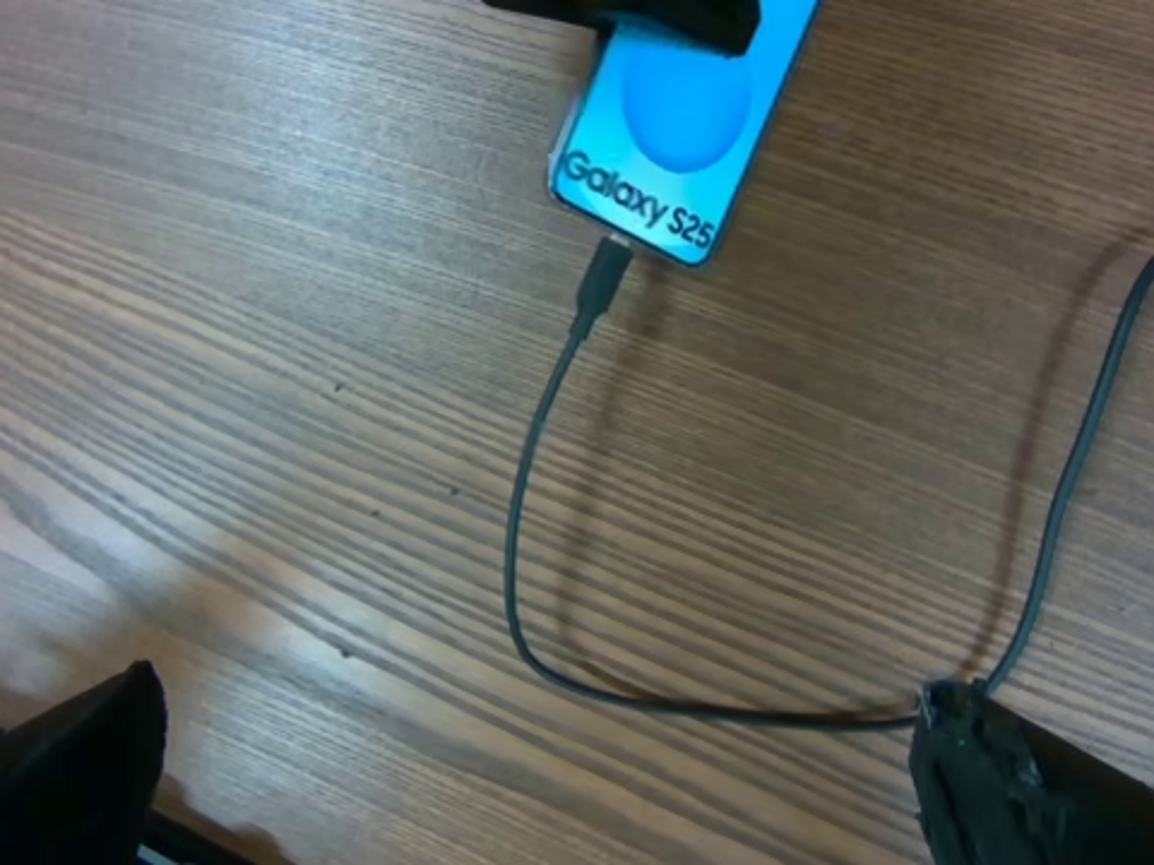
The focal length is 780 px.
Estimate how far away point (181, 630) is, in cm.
34.2
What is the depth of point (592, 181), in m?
0.26
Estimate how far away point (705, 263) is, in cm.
28.3
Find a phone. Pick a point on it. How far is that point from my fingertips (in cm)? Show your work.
Where the fingertips would meet: pixel (538, 716), depth: about 9.5 cm
Phone: pixel (609, 166), depth: about 25.9 cm
Forward = object depth - fingertip depth = 25.9 - 9.5 = 16.4 cm
Right of the fingertips: about 2.3 cm
Down from the fingertips: about -12.2 cm
Total distance = sqrt(forward^2 + right^2 + down^2) = sqrt(16.4^2 + 2.3^2 + (-12.2)^2) = 20.6 cm
